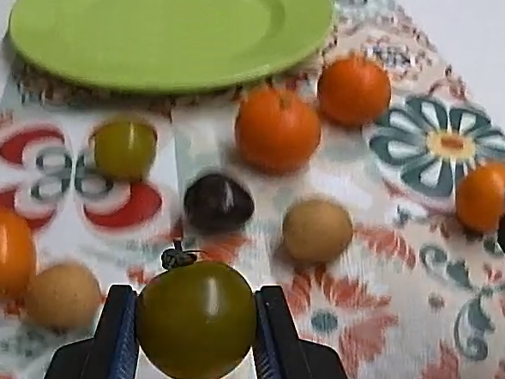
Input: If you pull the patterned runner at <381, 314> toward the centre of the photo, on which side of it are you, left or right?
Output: Left.
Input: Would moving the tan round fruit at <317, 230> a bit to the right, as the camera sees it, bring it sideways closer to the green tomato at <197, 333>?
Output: No.
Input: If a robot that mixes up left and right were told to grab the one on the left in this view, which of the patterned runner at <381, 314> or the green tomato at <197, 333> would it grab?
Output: The patterned runner.
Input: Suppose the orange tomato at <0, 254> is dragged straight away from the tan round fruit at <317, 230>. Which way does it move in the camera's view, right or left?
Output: Left.
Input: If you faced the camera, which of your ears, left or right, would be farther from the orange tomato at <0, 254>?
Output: Left.
